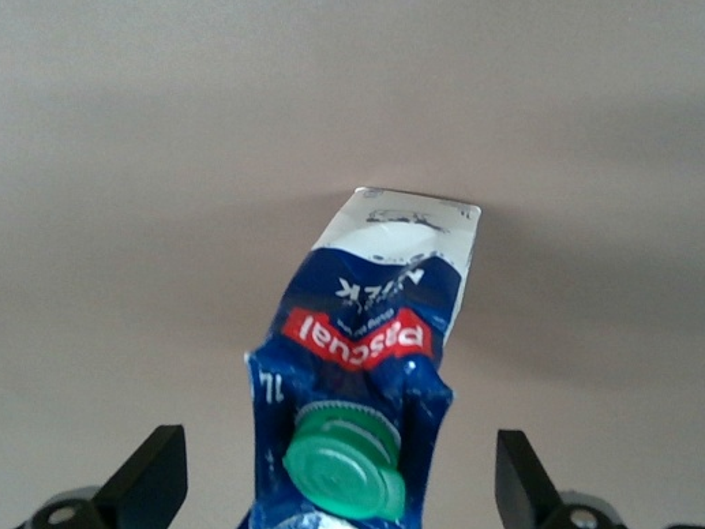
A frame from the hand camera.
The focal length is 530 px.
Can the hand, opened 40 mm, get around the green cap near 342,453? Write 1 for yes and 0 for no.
1

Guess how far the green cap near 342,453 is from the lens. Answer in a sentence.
Along the camera's viewing axis, the green cap near 342,453 is 5.2 in out.

